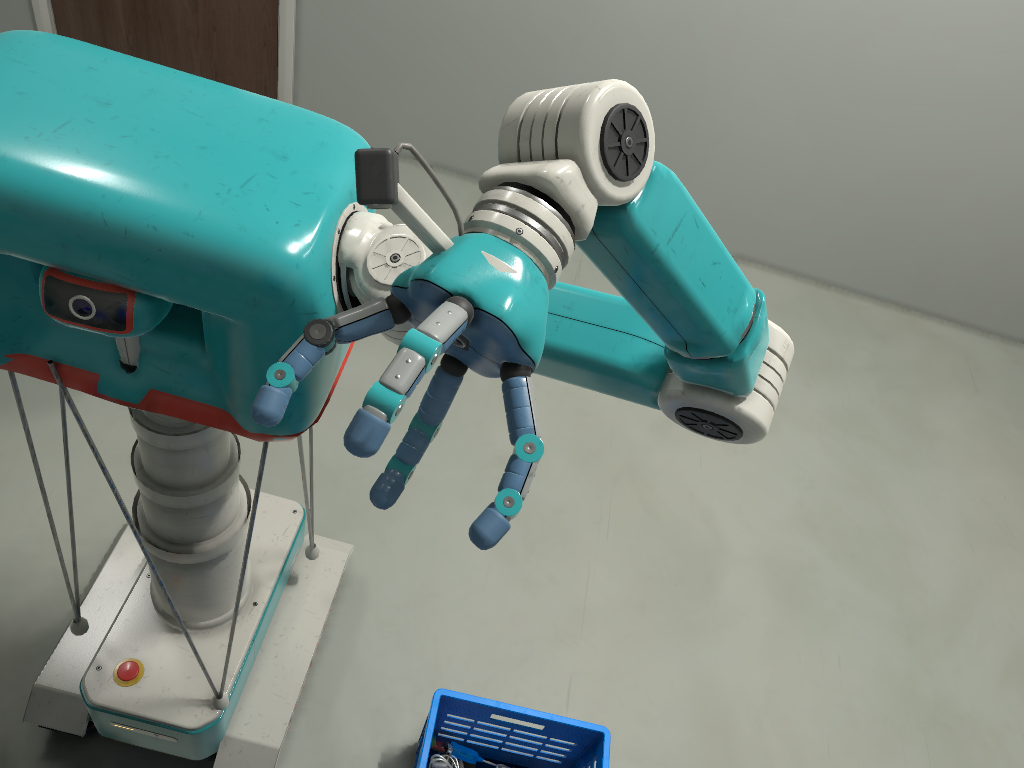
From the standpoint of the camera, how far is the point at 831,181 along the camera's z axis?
2.67 metres

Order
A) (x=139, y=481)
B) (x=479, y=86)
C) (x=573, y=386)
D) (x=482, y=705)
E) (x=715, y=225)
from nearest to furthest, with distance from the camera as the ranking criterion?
(x=139, y=481) → (x=482, y=705) → (x=573, y=386) → (x=479, y=86) → (x=715, y=225)

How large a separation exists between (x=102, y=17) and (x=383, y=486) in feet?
9.54

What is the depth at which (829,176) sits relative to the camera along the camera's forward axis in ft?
8.73

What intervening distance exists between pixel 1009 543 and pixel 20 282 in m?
2.53

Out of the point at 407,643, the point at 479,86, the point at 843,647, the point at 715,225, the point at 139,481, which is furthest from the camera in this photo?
the point at 715,225

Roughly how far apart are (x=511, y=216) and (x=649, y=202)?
3.98 inches

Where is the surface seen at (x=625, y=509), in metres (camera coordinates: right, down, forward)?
(0.296, 0.328, 2.085)

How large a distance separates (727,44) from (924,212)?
0.91 metres

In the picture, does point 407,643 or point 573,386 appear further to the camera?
point 573,386

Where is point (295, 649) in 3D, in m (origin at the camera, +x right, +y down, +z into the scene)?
(-0.414, 0.508, 1.528)

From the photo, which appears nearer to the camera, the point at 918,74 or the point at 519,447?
the point at 519,447

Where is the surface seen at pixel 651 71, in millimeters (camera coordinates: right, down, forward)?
(438, -982, 2509)

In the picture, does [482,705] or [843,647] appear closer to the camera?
[482,705]

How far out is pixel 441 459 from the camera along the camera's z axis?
205.5cm

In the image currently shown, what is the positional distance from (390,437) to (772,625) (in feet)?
3.48

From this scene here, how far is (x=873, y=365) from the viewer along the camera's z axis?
2.72 meters

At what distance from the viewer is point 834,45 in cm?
236.2

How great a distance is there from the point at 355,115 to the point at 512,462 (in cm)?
265.4

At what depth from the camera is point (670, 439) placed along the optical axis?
228.2 cm

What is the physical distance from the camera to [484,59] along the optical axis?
8.439 feet

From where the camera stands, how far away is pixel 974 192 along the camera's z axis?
2.62 m

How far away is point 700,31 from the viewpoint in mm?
2397
